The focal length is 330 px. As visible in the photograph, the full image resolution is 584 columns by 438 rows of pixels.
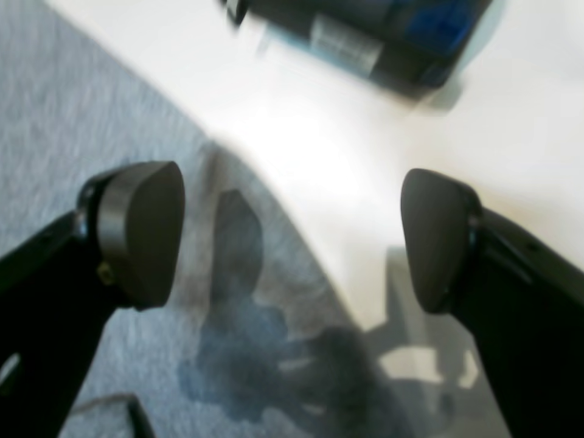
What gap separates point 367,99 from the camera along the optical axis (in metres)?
0.137

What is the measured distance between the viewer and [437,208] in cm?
8.2

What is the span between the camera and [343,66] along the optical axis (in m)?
0.139

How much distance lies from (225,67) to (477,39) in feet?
0.341

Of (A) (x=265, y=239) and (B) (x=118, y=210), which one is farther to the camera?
(A) (x=265, y=239)

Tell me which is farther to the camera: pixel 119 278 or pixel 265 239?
pixel 265 239

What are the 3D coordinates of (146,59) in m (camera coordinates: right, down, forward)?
(-0.070, -0.077, 0.159)

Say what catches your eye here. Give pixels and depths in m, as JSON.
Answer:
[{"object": "bare table", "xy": [537, 140], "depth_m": 0.124}, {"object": "t-shirt", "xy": [20, 121], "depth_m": 0.173}]

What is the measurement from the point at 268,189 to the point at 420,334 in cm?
8.6

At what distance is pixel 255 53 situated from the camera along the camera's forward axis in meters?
0.147

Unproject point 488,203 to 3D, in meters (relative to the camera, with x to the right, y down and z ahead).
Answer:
(0.075, -0.006, 0.127)

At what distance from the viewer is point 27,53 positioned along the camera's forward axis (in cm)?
17.2

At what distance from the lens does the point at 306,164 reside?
0.142 m

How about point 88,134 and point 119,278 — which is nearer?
point 119,278

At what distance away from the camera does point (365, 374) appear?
5.31 inches

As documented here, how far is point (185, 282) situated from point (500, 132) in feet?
0.473

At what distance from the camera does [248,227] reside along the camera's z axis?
0.480 ft

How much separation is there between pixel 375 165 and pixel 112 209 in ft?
0.329
